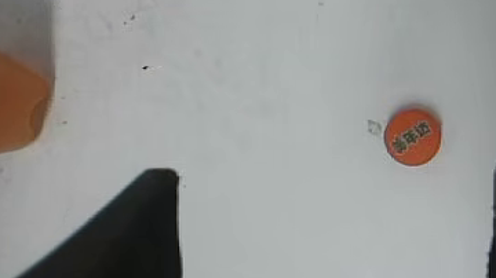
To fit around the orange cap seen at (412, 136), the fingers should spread 28 mm.
